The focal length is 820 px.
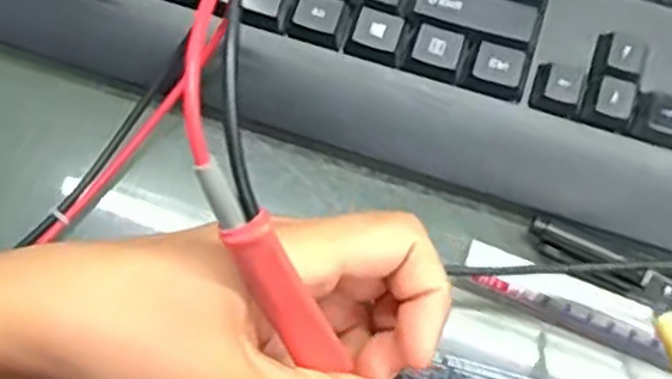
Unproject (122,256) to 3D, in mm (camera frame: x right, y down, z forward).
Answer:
(-62, 19, 234)

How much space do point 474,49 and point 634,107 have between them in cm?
6.2

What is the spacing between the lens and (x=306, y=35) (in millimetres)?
326

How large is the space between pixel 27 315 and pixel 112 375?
30 mm

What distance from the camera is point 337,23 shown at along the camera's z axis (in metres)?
0.324

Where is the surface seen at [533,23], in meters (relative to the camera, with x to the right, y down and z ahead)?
(0.076, -0.065, 0.326)

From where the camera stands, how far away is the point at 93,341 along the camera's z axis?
0.746 ft

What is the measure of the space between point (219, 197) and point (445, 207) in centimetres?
14.3

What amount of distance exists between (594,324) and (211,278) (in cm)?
15.2

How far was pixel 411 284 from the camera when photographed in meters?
0.255

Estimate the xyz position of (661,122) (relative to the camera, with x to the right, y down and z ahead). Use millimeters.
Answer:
(120, -26, 320)

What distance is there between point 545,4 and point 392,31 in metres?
0.061

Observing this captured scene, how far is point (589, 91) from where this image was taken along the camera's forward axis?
0.320 metres

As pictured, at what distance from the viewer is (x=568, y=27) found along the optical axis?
0.331 meters

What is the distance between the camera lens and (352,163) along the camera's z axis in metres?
0.337

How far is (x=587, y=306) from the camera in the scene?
0.310 m

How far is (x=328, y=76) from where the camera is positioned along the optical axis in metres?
0.353

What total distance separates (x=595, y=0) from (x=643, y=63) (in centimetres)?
3.1
